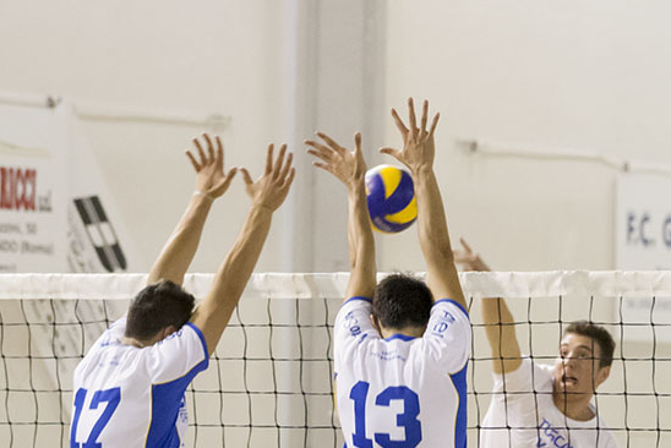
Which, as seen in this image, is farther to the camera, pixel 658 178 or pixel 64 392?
pixel 658 178

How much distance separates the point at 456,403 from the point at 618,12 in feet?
33.6

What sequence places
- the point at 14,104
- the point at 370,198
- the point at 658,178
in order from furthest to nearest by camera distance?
the point at 658,178 > the point at 14,104 > the point at 370,198

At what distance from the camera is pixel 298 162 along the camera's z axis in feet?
58.9

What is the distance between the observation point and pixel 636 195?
65.7 ft

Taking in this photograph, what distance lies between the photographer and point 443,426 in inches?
400

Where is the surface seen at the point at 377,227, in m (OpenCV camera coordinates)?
(0.17, 0.01, 11.89)

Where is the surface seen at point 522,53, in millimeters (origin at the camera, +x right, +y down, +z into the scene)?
(1195, -1094, 19403)

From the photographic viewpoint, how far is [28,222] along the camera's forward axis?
55.9ft

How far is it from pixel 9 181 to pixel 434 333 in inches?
277

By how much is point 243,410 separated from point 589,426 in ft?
16.7

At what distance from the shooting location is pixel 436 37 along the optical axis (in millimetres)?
18739

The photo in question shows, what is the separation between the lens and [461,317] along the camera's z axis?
10.3m

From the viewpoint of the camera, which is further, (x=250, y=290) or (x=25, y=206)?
(x=25, y=206)

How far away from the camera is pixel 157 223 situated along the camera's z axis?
1770 centimetres

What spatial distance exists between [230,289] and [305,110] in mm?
7220

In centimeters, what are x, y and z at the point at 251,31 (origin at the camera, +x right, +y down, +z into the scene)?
(-50, -115, 1822)

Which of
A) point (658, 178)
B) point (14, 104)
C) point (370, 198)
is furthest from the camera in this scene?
point (658, 178)

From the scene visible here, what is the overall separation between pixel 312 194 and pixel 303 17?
107 cm

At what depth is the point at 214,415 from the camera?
58.8 feet

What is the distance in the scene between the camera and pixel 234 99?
59.5ft

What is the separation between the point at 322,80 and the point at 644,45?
10.3 ft
